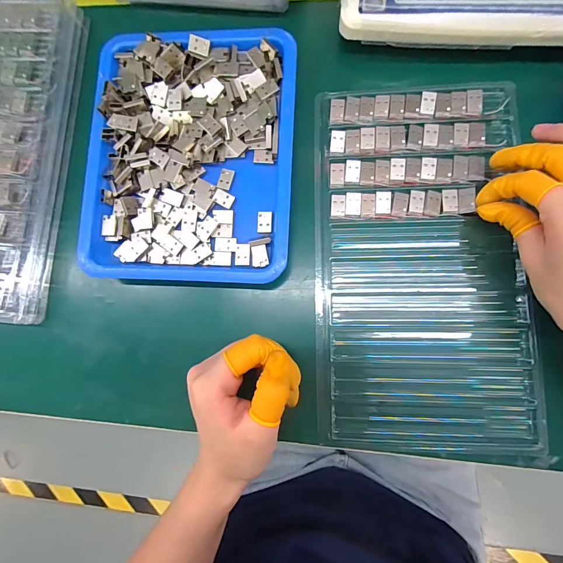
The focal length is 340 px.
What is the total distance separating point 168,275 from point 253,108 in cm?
15.9

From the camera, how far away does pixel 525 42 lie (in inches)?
10.61

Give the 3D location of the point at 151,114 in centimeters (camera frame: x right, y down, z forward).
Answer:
(-11.3, -14.5, 29.9)

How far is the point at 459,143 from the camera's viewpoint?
0.281 meters

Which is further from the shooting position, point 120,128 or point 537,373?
point 120,128

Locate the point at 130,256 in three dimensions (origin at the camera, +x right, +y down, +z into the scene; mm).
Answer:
(-127, -21, 289)

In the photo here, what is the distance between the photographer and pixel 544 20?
259mm

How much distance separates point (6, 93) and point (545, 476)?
1.261 m

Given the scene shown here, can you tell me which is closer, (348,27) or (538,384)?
(538,384)

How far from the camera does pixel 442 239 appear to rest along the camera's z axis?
278 millimetres

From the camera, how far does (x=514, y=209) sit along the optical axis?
0.802 ft

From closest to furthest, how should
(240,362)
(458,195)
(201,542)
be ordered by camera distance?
1. (240,362)
2. (201,542)
3. (458,195)

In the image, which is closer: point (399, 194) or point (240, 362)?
point (240, 362)

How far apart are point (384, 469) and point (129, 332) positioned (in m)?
0.340

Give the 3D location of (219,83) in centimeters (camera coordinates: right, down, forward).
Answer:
(-5.2, -16.7, 29.0)

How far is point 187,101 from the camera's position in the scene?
30.2 centimetres

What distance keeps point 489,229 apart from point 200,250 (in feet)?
0.752

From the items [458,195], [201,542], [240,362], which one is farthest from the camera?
[458,195]

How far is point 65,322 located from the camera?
0.306 metres

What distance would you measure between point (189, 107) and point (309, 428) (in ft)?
0.950

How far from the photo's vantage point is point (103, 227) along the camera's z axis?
296 millimetres

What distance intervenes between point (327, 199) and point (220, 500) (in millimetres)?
238

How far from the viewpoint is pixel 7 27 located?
315 mm
